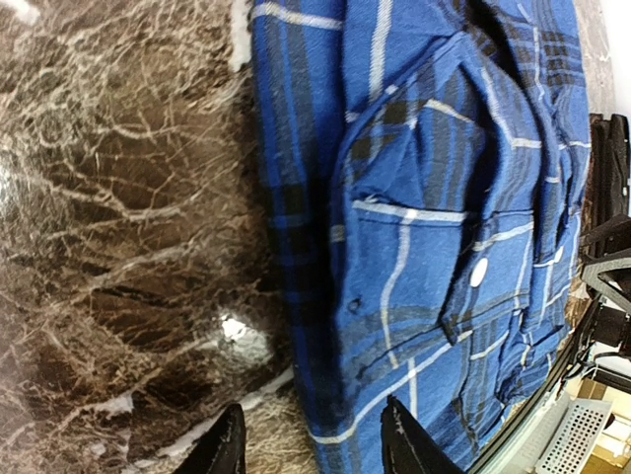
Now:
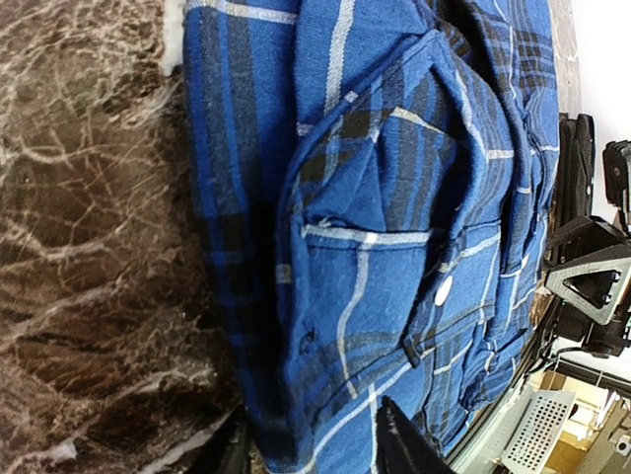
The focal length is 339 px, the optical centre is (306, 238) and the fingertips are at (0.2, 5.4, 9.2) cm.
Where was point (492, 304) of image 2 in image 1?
[526, 293]
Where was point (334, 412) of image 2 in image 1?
[377, 377]
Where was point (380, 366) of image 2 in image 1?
[419, 342]
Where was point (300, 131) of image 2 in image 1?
[349, 118]
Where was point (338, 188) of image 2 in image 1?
[382, 167]
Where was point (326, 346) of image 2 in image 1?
[371, 314]
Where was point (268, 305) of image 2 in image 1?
[322, 265]
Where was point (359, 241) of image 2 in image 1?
[401, 216]
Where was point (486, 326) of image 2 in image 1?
[522, 317]
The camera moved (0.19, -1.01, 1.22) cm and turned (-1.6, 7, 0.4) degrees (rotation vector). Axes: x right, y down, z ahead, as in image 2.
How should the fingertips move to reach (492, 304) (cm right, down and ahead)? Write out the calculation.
Same point in image 1: (526, 293)
Lens distortion: large, but it has little effect on this depth
With the camera's turn undone = (526, 293) rotated by (1.6, -7, -0.4) degrees = (471, 279)
Parallax in y = 279 - 304 = -25 px
Pixels from centre = 279 - 238 = 41 px
Depth = (focal length × move down - pixels from centre × move ahead) / parallax = (339 × (-1.01) - 41 × 1.22) / (-25) = (-342.39 - 50.02) / (-25) = -392.41 / (-25) = 15.7 cm
Right of the camera ≈ 9.7 cm
Down from the camera ≈ 3.5 cm
From the fingertips = (right, down, depth) - fingertips = (9.7, 3.5, 15.7) - (0.2, 5.4, 9.2) = (9.5, -1.9, 6.5) cm
Between the fingers? no
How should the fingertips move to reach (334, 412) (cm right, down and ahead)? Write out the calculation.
Same point in image 1: (377, 377)
Lens distortion: too large to triangulate
Depth by eye ≈ 9.7 cm
Right of the camera ≈ 0.9 cm
Down from the camera ≈ 5.5 cm
From the fingertips = (right, down, depth) - fingertips = (0.9, 5.5, 9.7) - (0.2, 5.4, 9.2) = (0.7, 0.1, 0.5) cm
Between the fingers? yes
